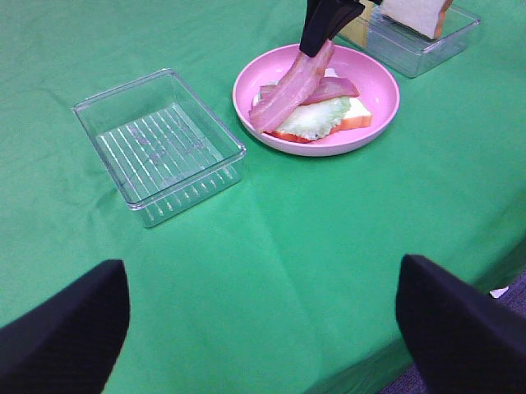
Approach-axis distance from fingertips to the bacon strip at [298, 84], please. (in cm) Ignoring sideways offset, the bacon strip at [298, 84] is ahead of the fingertips along the approach axis by 37.9 cm.
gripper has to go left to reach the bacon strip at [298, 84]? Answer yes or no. no
